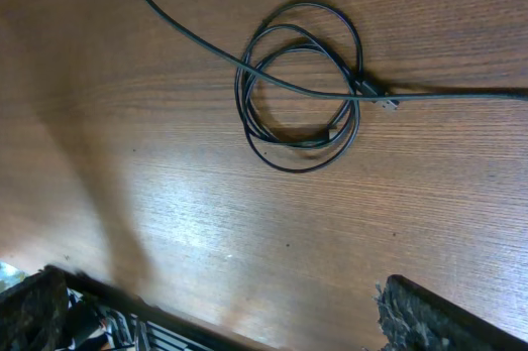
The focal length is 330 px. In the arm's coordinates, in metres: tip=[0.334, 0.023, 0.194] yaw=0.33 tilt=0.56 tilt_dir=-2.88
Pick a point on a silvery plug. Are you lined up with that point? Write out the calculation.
Silvery plug: pixel (390, 103)
Where the gripper would land: (367, 130)
Gap right in the image ≈ 0.013 m
Gap up in the image ≈ 0.023 m
Image right, in the arm's axes = (cos(yaw), sin(yaw)) = (cos(0.33), sin(0.33)) = (0.946, 0.324)
Image up, in the arm's axes = (-sin(yaw), cos(yaw)) = (-0.324, 0.946)
Move = gap right × image right + gap up × image up = 0.013 × (0.946, 0.324) + 0.023 × (-0.324, 0.946) = (0.005, 0.026) m
New position = tip + move = (0.334, 0.023) + (0.005, 0.026) = (0.339, 0.049) m
Distance to move = √(0.005² + 0.026²) = 0.026 m
Lined up (within 0.02 m)? 0.026 ≥ 0.02, so no
